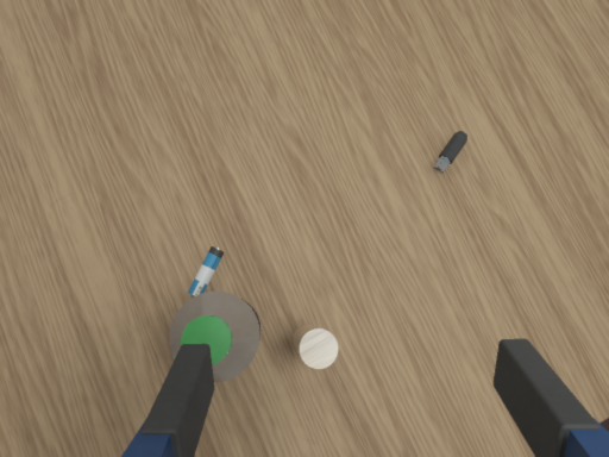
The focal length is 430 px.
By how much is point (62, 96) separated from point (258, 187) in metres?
0.224

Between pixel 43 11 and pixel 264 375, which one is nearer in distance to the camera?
pixel 264 375

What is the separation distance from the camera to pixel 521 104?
0.494 m

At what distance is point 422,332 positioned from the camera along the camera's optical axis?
1.423 ft

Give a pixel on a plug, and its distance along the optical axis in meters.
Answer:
(451,151), 0.461 meters

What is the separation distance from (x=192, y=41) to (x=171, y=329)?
324 mm

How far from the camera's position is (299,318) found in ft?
1.394

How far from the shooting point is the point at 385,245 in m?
0.447

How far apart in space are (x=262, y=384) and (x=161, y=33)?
1.260 ft

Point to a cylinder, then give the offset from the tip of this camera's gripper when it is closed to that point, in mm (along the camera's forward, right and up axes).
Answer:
(315,346), offset (224, -4, -57)

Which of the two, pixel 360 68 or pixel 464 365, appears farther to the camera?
pixel 360 68

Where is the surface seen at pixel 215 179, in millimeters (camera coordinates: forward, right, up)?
(444, -92, 51)

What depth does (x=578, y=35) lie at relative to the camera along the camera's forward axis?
51.9 centimetres

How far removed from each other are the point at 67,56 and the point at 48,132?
0.087m

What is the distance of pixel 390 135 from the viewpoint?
47.1 centimetres

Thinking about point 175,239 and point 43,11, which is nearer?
point 175,239

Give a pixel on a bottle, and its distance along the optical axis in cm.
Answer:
(219, 331), 26.3 cm

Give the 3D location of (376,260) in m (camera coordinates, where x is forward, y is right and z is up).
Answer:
(0.443, 0.074, -0.033)

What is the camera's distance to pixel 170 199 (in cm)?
43.5

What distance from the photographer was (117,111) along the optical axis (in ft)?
1.468

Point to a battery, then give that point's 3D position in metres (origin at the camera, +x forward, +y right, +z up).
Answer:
(206, 271), at (0.411, -0.094, -0.042)
